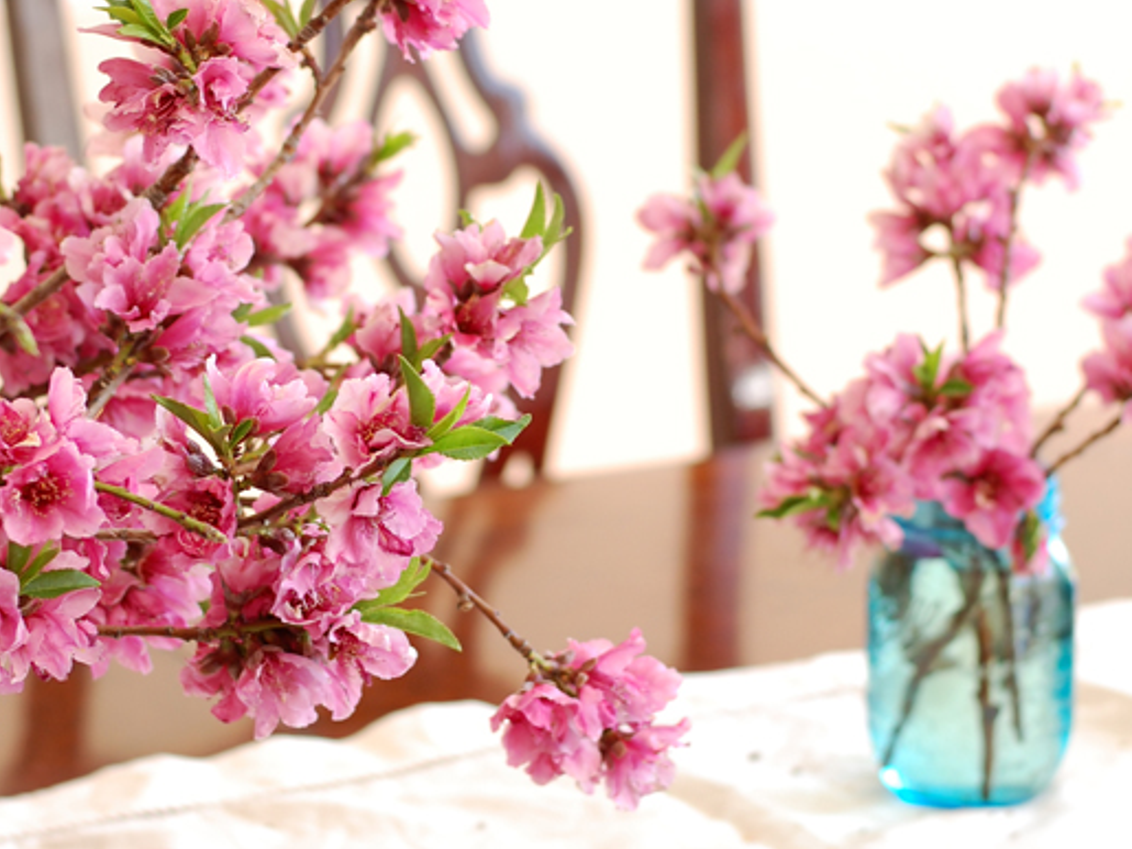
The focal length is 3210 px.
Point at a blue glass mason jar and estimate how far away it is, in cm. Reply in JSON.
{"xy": [968, 663], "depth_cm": 127.9}
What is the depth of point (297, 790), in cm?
136.0
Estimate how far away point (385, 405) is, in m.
0.949
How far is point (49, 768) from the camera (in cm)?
139.6
